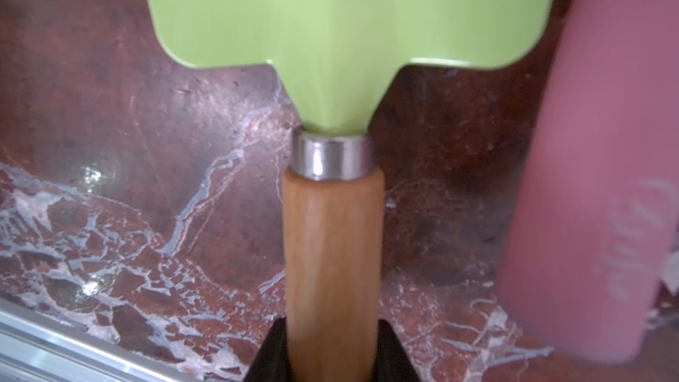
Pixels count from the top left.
quick one: wrist camera frame, up or down for the fingers to point at the pink handle near (649,39)
up
quick one: wrist camera frame, up or down for the fingers to point at the wooden handle near (331,212)
up
lateral offset of the pink handle near (649,39) from the gripper fingers?
right by 51 millimetres
How far is the pink handle near (649,39) from me, looking through this camera?
48 millimetres
Tell me the distance between the camera and the wooden handle near (331,212).
64 millimetres
